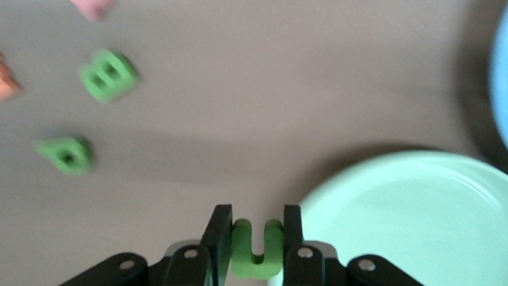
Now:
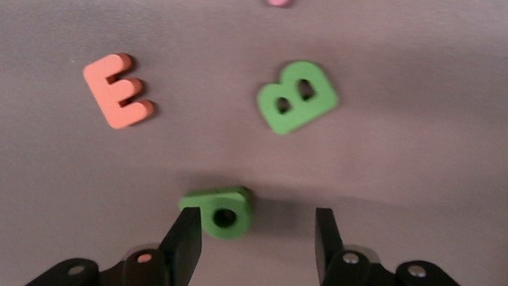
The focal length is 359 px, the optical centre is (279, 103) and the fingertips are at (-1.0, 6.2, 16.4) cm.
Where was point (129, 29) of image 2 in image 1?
out of view
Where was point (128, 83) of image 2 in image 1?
out of view
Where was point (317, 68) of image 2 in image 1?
[116, 57]
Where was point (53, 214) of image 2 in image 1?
out of view
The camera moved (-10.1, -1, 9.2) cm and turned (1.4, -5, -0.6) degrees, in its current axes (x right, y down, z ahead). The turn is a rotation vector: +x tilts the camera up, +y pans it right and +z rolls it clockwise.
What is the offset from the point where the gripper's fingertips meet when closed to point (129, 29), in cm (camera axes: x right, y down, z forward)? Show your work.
Same point in image 1: out of view, so can't triangulate
Depth: about 16.1 cm
Right of the camera = (x - centre x) * depth / focal length = (129 - 279) * 16.1 / 359 = -6.7 cm
Down from the camera = (y - centre y) * depth / focal length = (29 - 103) * 16.1 / 359 = -3.3 cm
Offset = (right, down, depth) - fingertips = (-6.7, -3.3, 16.1) - (-1.0, 6.2, 16.4) = (-5.7, -9.5, -0.3) cm
Between the fingers? no
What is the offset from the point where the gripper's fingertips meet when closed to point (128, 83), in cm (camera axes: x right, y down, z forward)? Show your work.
Same point in image 1: out of view, so can't triangulate
Depth: about 15.9 cm
Right of the camera = (x - centre x) * depth / focal length = (128 - 279) * 15.9 / 359 = -6.7 cm
Down from the camera = (y - centre y) * depth / focal length = (83 - 103) * 15.9 / 359 = -0.9 cm
Offset = (right, down, depth) - fingertips = (-6.7, -0.9, 15.9) - (-1.0, 6.2, 16.4) = (-5.7, -7.1, -0.5) cm
Between the fingers? no
